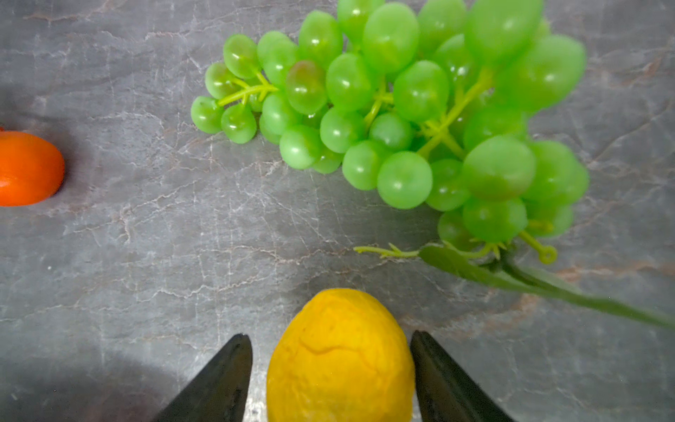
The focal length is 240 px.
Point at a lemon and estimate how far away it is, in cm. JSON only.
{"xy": [341, 372], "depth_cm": 7.1}
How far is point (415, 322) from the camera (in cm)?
11.4
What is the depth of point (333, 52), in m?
0.093
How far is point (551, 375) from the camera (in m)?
0.103
